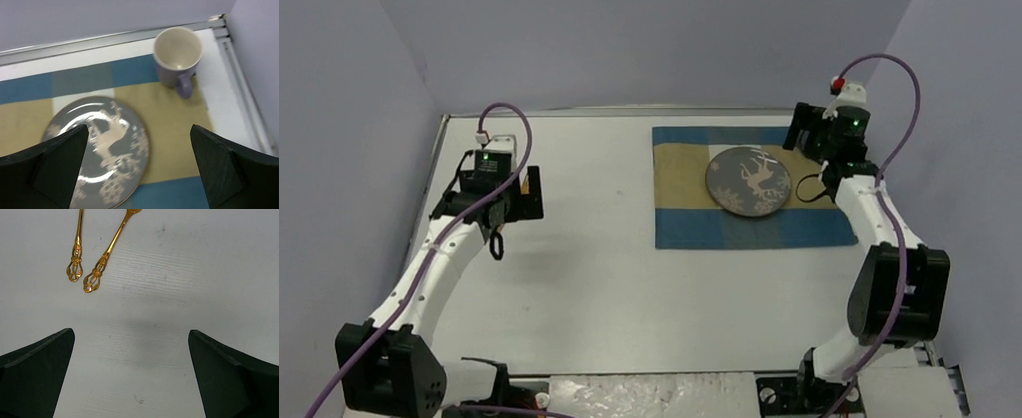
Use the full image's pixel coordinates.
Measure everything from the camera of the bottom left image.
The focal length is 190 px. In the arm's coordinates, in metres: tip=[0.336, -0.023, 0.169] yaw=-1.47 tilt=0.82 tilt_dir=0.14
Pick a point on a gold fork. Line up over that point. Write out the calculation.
Gold fork: pixel (116, 239)
Going straight down, the gripper lands at: (138, 316)
Error right in the image ≈ -0.034 m
Error up in the image ≈ 0.116 m
Image right, in the arm's axes = (cos(yaw), sin(yaw)) = (cos(-1.47), sin(-1.47)) = (0.101, -0.995)
Image up, in the arm's axes = (-sin(yaw), cos(yaw)) = (0.995, 0.101)
Move = error right × image right + error up × image up = -0.034 × (0.101, -0.995) + 0.116 × (0.995, 0.101) = (0.112, 0.046) m
New position = tip + move = (0.336, -0.023) + (0.112, 0.046) = (0.448, 0.023) m
Length of the move = √(0.112² + 0.046²) = 0.121 m
Already lined up (within 0.02 m)? 0.121 ≥ 0.02, so no
